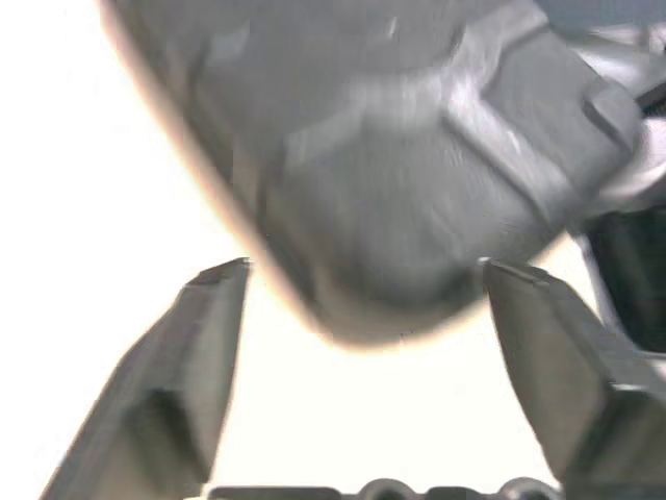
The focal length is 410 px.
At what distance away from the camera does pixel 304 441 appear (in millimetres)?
141

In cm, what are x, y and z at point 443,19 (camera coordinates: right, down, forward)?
(4.2, -8.7, 15.3)

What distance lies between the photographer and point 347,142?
127mm

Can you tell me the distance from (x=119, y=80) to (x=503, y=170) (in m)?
0.16

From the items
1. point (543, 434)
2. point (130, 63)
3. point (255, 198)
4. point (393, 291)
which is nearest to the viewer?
point (543, 434)

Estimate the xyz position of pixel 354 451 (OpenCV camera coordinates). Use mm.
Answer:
(8, 70, 142)

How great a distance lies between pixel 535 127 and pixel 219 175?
115 millimetres

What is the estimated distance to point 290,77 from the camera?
13.9cm

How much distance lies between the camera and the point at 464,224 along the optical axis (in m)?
0.12

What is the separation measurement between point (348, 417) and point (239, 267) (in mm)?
66

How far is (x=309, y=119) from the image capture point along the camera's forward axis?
0.431 feet

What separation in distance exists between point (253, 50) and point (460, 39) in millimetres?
75

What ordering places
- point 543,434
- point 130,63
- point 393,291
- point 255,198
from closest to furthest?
point 543,434 < point 393,291 < point 255,198 < point 130,63

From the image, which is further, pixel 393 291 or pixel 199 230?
pixel 199 230

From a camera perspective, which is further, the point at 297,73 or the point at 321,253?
the point at 297,73

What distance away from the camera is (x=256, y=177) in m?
0.13

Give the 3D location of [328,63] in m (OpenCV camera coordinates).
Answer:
(-0.001, -0.065, 0.142)

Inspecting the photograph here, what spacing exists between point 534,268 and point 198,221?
11.9 centimetres

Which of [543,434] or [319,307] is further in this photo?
[319,307]

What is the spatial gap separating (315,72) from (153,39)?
73 mm

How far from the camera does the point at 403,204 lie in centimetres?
11.8

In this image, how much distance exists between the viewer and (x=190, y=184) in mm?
164

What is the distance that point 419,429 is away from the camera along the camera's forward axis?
146 mm
